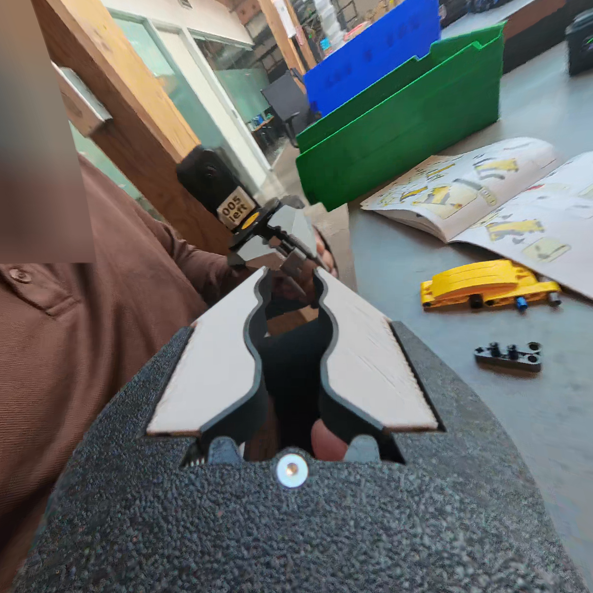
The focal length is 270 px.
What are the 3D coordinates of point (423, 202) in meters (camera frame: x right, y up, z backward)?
(0.128, 0.095, -0.276)

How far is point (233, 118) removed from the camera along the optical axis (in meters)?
4.614

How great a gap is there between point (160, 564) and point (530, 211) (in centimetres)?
28.9

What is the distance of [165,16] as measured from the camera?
11.707 ft

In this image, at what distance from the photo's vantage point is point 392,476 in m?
0.051

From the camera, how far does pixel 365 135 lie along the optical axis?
377 mm

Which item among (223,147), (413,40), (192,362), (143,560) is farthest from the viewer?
(223,147)

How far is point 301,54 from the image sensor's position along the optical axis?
5001mm

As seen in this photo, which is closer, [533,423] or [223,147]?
[533,423]

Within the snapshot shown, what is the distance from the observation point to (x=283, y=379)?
1.315ft

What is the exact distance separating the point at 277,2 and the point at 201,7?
1.814 m

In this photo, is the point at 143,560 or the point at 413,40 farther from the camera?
the point at 413,40

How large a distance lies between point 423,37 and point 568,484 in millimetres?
751

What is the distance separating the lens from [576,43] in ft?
1.099

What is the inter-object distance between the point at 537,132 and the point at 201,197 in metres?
0.378

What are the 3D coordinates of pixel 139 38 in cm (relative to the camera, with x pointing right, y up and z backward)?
(-187.7, 307.0, -322.3)

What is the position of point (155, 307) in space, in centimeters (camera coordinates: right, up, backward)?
(-14.0, -1.1, -26.6)

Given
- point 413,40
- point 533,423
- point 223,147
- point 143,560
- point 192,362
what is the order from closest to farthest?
point 143,560 < point 192,362 < point 533,423 < point 413,40 < point 223,147

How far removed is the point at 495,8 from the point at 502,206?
25.97 inches

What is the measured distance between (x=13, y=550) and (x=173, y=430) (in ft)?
0.634

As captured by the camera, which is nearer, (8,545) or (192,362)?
(192,362)

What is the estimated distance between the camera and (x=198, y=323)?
0.311 feet

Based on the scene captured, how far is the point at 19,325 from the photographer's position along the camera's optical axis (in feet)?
0.573
